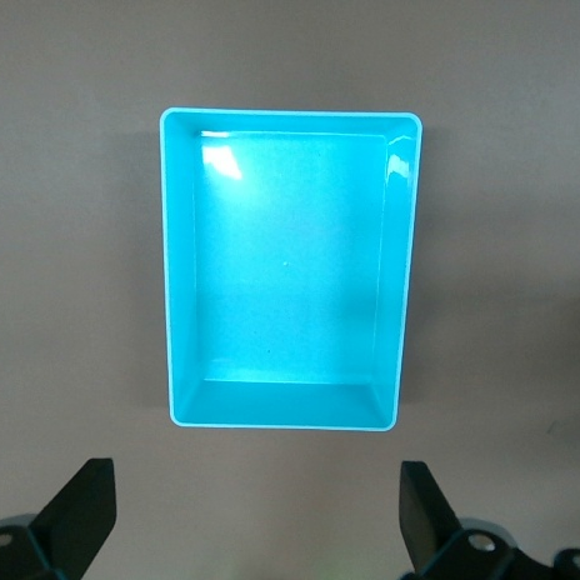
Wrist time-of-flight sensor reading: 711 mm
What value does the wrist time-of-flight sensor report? The wrist time-of-flight sensor reports 711 mm.
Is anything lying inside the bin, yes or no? No
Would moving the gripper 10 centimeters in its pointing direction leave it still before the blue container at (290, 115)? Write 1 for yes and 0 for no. 1
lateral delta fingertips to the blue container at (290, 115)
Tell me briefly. That's 1.2 centimeters to the right.
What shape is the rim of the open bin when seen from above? It is a rectangle with rounded corners.
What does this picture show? An empty, glossy blue tray sits on a plain grey surface, with two black gripper fingers at the bottom corners of the view.
